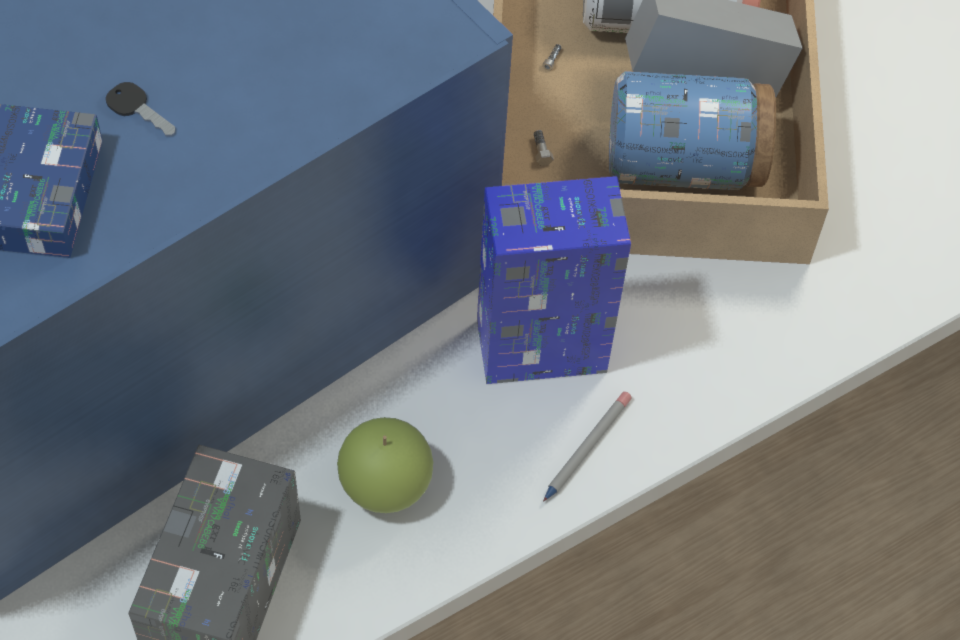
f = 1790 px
Tell me the distance between the key near (134, 104) and the jar near (691, 131). Round it. Answer in a sentence.
Answer:
Between the key near (134, 104) and the jar near (691, 131), the distance is 0.5 m.
Give me the direct distance from the box near (551, 278) to the point at (452, 499). Round it. Answer in a sentence.
Answer:
In the real scene, the box near (551, 278) and the point at (452, 499) are separated by 0.2 m, point to point.
Depth check: which is nearer the camera, the key near (134, 104) or the jar near (691, 131)? Answer in a sentence.
Answer:
Checking the key near (134, 104) against the jar near (691, 131), the one with less depth is the key.
Would you say the box near (551, 278) lies more than 0.6 m from where the camera is? Yes or no?
Answer:
yes
ok so the point at (126, 161) and the bolt near (543, 152), which one is further away from the camera in this shot
Answer in a sentence.
Answer:
Of the point at (126, 161) and the bolt near (543, 152), the one sitting further away is the bolt near (543, 152).
How far off is the point at (667, 293) from whoever took this picture? Round it. Answer in a sentence.
Answer:
The point at (667, 293) has a depth from the camera of 1.4 m.
